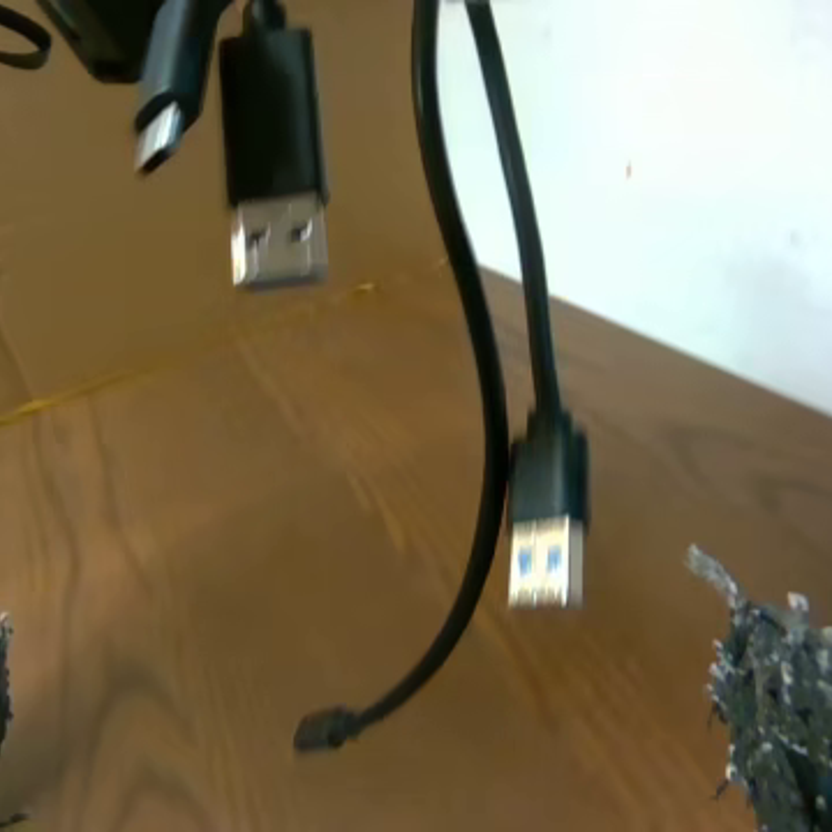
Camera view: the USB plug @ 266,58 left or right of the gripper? Left, I think.
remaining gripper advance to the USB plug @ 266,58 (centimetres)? Around 4.7 cm to go.
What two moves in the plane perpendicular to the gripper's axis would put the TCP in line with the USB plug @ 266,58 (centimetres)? You'd move 1.1 cm left and 7.3 cm up.
